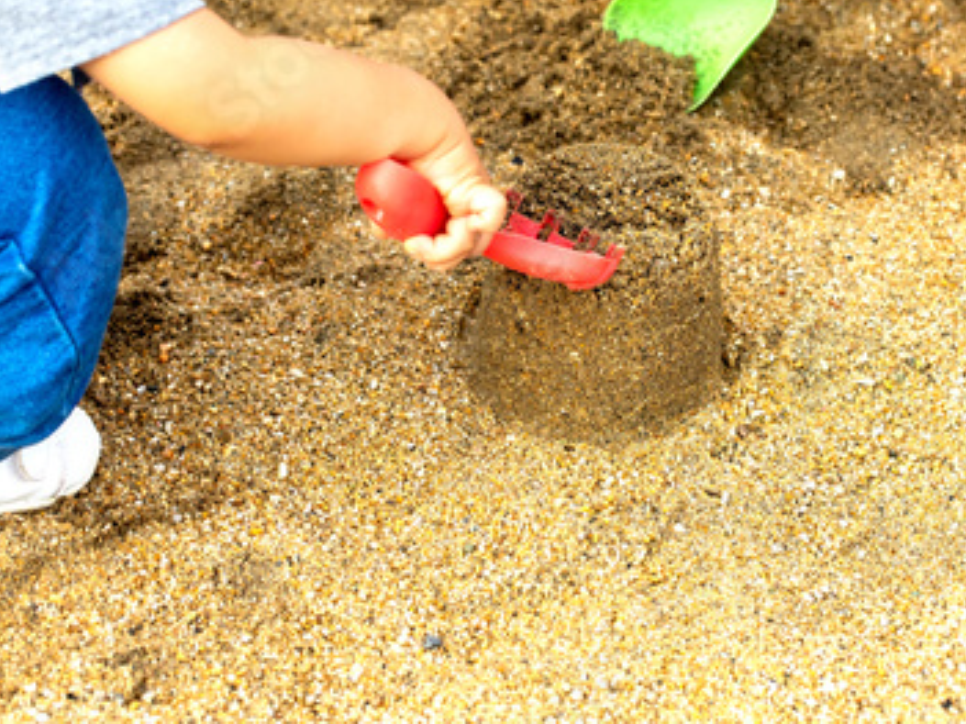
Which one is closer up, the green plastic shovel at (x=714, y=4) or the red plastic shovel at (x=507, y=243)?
The red plastic shovel is the nearer one.
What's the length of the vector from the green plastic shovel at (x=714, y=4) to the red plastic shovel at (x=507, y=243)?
0.42 m
